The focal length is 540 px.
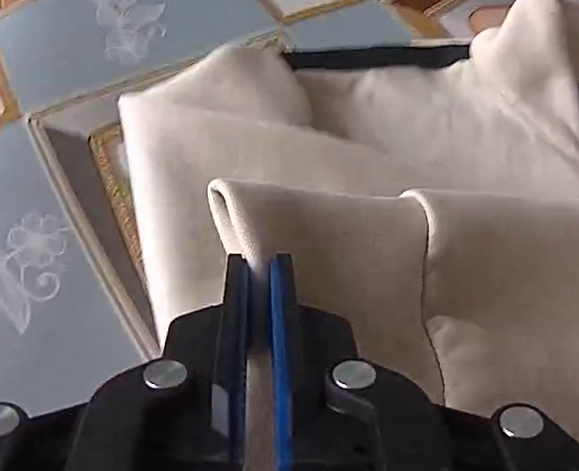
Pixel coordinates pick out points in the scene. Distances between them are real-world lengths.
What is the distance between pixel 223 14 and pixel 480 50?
0.454 feet

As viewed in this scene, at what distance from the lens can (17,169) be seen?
0.195m

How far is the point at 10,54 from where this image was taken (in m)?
0.217

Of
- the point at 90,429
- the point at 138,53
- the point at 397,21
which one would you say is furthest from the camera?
the point at 397,21

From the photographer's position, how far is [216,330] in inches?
3.89

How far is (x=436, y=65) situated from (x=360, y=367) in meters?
0.226

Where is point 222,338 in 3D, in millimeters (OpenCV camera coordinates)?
(-12, 19, 95)

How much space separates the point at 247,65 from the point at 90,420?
16.9 centimetres

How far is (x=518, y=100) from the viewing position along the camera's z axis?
0.849 feet

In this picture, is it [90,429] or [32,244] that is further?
[32,244]

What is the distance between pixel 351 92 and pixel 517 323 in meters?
0.140

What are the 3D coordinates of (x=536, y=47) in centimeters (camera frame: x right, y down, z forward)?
(13.1, -9.2, 24.8)

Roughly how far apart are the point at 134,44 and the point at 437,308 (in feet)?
0.595

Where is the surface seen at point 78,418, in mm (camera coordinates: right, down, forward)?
(-33, 31, 78)

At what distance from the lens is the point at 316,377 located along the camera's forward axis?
0.292ft

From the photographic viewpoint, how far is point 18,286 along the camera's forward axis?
0.579ft

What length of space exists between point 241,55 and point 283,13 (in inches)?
3.00

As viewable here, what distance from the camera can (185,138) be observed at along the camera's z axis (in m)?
0.191

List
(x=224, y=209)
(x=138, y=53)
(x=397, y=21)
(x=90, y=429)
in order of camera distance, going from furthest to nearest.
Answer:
(x=397, y=21) → (x=138, y=53) → (x=224, y=209) → (x=90, y=429)

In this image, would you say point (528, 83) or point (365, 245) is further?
point (528, 83)

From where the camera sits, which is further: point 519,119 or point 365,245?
point 519,119

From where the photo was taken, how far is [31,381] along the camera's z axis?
16.4cm

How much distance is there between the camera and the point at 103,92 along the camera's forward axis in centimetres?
22.0
